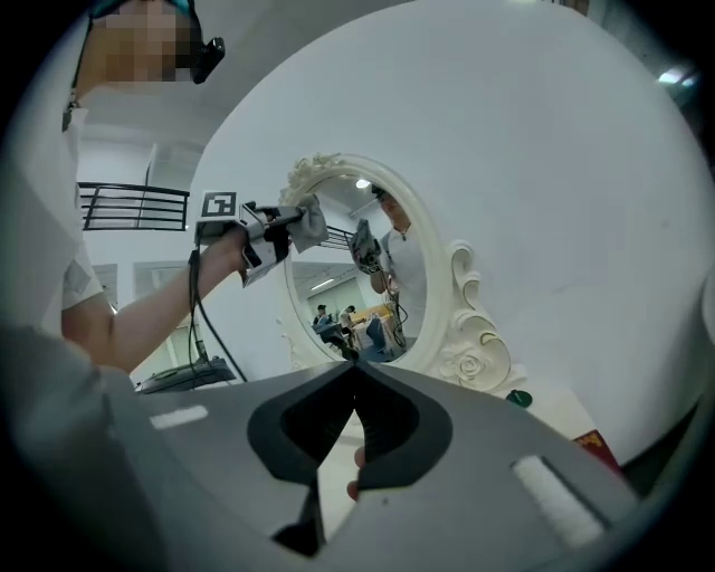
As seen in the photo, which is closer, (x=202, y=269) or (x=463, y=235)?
(x=202, y=269)

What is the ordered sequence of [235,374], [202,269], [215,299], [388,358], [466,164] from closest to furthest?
1. [202,269]
2. [466,164]
3. [388,358]
4. [235,374]
5. [215,299]

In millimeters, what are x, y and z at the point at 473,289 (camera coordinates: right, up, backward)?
(222, -19, -287)

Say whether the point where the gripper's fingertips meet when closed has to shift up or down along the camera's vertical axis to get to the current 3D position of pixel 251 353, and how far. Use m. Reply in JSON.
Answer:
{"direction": "down", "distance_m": 0.329}

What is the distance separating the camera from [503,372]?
250 mm

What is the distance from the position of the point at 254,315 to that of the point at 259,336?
0.100m

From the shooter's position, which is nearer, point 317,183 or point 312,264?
point 317,183

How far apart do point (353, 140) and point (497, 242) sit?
0.442 meters

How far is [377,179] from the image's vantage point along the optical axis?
0.354 meters

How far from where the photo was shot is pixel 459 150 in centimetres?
27.6

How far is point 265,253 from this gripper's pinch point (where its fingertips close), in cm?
22.7

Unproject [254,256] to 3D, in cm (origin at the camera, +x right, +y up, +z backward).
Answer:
(-16.4, 3.8, -24.3)

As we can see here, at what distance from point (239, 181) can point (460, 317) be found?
1.116 metres

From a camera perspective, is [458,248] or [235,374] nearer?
[458,248]

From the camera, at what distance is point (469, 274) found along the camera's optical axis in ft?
0.941

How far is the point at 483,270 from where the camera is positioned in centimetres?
28.4

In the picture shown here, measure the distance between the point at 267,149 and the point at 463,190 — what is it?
799 millimetres

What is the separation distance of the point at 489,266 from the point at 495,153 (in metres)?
0.242

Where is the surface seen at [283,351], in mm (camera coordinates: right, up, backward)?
(-291, -280, -603)

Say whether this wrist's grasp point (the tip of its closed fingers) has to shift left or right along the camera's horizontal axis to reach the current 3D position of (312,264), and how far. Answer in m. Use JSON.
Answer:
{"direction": "left", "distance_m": 0.147}

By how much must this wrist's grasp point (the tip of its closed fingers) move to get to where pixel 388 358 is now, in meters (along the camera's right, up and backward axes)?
(0.093, -0.164, -0.334)

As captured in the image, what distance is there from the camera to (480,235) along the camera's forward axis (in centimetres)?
28.1

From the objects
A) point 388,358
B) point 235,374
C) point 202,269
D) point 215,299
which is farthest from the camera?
point 215,299

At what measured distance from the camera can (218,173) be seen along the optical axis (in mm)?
942

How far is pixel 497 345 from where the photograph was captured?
0.851 ft

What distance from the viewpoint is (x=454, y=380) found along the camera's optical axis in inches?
12.00

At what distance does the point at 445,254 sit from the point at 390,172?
21.5 cm
